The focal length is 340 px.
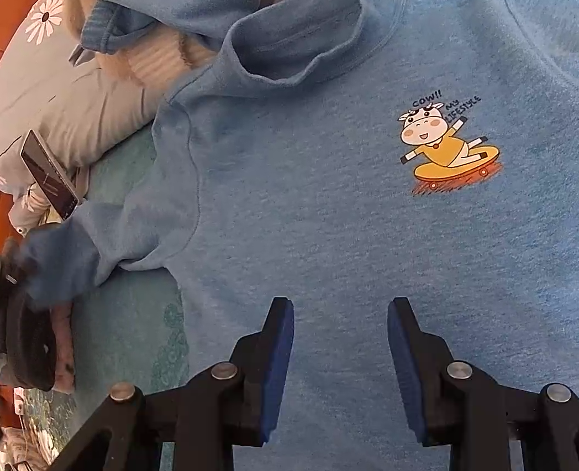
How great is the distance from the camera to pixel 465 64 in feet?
0.454

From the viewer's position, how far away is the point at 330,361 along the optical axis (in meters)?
0.146

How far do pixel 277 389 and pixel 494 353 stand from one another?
0.265 ft

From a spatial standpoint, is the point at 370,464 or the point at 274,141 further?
the point at 274,141

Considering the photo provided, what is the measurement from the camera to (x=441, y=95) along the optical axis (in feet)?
0.473

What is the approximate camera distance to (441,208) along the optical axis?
0.435 feet

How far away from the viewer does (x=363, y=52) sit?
174mm

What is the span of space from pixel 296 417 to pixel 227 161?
163 mm

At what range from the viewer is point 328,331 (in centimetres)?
15.1

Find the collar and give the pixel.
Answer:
(317, 29)

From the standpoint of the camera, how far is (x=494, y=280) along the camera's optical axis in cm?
11.2

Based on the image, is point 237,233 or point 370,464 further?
point 237,233

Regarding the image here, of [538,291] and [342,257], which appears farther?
[342,257]

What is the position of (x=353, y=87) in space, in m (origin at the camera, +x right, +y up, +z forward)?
(0.035, 0.084, 0.177)

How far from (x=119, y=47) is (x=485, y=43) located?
0.247 meters

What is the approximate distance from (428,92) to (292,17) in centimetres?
9.6

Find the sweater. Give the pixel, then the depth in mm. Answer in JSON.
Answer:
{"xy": [395, 228], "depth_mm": 144}

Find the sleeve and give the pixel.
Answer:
[80,250]

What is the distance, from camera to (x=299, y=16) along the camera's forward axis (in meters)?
0.175

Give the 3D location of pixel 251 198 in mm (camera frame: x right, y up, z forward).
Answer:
(-23, 22, 204)
